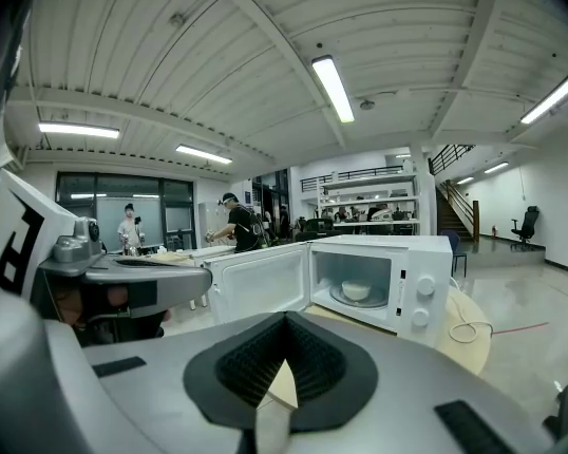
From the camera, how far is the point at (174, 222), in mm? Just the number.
3907
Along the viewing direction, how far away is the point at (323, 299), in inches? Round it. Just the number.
22
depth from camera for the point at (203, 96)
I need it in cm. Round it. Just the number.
170
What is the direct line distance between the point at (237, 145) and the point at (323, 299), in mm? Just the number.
3477
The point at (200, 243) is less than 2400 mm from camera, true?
no
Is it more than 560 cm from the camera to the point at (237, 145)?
no
